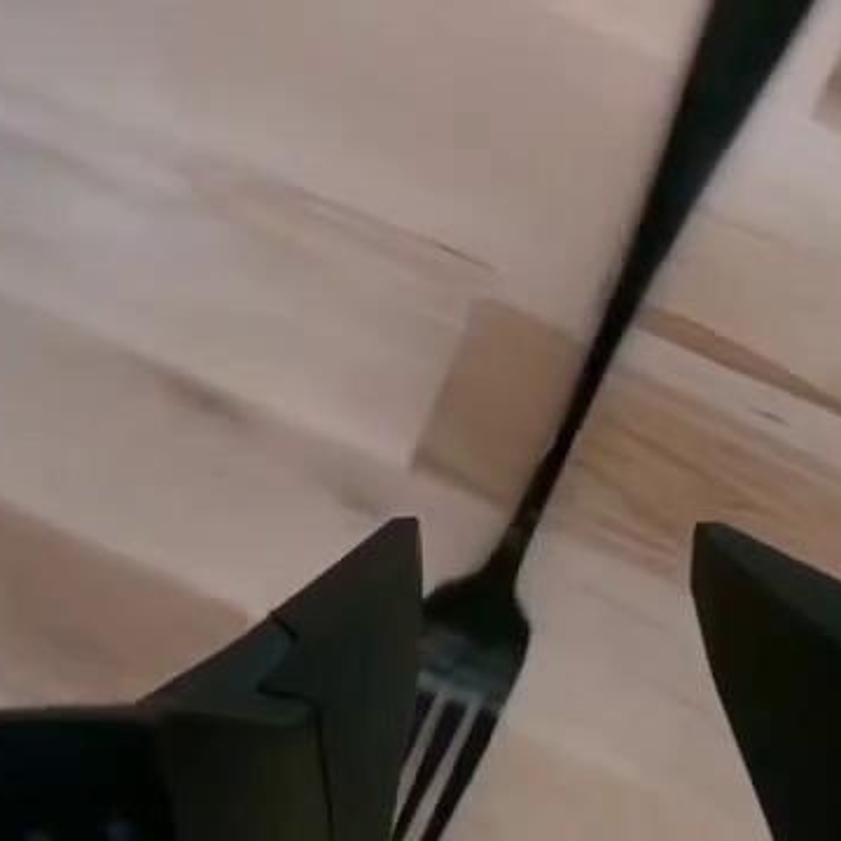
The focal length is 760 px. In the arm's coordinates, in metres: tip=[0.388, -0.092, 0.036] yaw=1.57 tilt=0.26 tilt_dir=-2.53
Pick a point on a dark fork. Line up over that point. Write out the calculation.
Dark fork: at (608, 351)
Spot straight below the gripper: (590, 477)
Gap right in the image ≈ 0.003 m
Gap up in the image ≈ 0.026 m
Image right, in the arm's axes = (cos(yaw), sin(yaw)) = (cos(1.57), sin(1.57)) = (0.001, 1.000)
Image up, in the arm's axes = (-sin(yaw), cos(yaw)) = (-1.000, 0.001)
Move = gap right * image right + gap up * image up = 0.003 * (0.001, 1.000) + 0.026 * (-1.000, 0.001) = (-0.026, 0.003) m
Goal = tip + move = (0.388, -0.092) + (-0.026, 0.003) = (0.362, -0.089) m
Distance to move = sqrt((-0.026)^2 + 0.003^2) = 0.026 m
Lined up before the move (within 0.02 m)? 0.026 >= 0.02, so no
